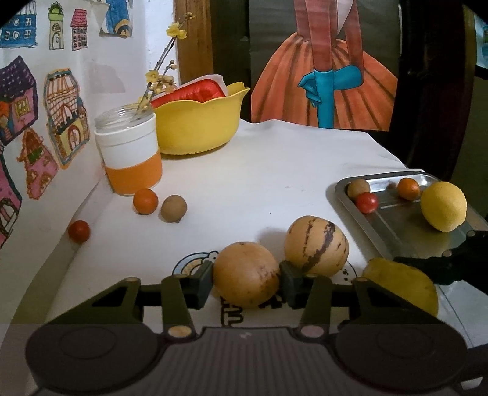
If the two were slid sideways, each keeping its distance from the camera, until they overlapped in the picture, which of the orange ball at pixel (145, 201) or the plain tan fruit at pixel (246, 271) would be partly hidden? the orange ball
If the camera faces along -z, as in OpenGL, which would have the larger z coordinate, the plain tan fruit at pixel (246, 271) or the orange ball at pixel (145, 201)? the plain tan fruit
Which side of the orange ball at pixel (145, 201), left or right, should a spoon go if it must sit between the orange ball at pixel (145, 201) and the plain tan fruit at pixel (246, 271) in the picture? right
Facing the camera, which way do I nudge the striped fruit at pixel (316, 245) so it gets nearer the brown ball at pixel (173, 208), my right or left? right
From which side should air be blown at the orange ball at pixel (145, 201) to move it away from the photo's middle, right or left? right
